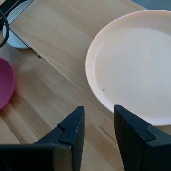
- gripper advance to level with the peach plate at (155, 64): 14.8 centimetres.
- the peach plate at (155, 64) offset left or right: Right 10.4 centimetres.
